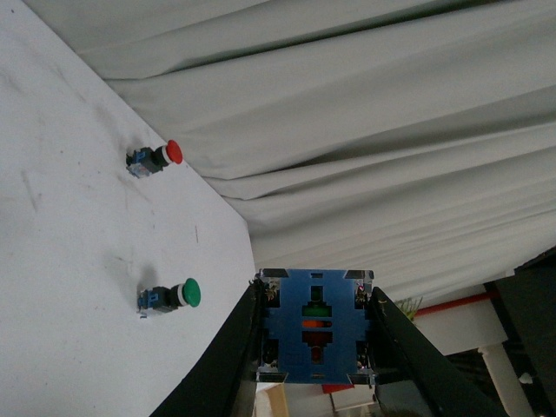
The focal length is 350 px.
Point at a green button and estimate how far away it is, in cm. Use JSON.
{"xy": [189, 291], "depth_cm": 43.3}
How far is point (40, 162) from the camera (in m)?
0.353
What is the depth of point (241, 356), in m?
0.070
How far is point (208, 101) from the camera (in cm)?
55.6
